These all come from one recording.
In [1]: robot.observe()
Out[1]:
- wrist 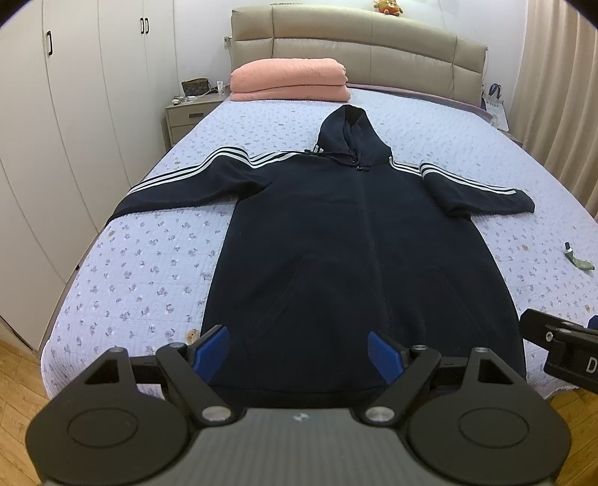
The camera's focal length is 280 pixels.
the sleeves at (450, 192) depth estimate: 56.4 cm
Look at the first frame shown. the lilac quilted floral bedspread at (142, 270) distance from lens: 42.1 cm
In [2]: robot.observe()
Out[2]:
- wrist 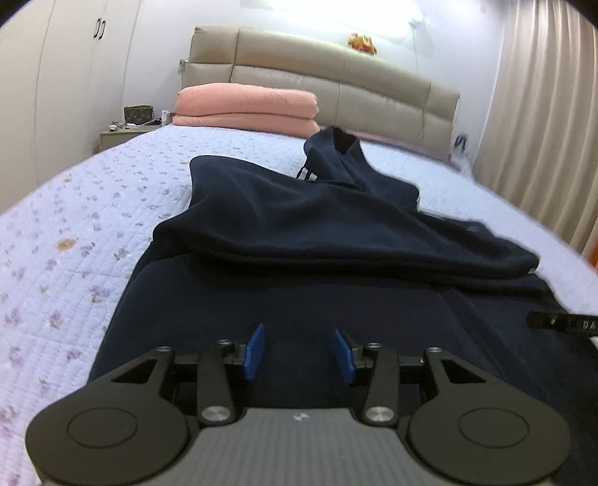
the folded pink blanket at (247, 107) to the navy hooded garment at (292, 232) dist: 100.7 cm
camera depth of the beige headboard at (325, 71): 143.6 cm
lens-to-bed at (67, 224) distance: 20.4 cm
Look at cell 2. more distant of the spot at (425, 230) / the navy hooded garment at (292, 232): The spot at (425, 230)
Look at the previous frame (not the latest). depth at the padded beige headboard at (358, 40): 143.3 cm
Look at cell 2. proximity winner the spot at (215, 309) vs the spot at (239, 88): The spot at (215, 309)
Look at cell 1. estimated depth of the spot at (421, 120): 115.1 cm
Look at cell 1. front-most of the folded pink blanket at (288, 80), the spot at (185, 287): The spot at (185, 287)
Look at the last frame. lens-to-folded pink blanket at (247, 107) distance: 100.4 cm
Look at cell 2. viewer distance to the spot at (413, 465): 4.4 cm
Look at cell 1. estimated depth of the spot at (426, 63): 146.5 cm
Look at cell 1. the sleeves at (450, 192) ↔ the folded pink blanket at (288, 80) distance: 107.3 cm
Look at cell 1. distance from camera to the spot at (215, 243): 47.1 cm
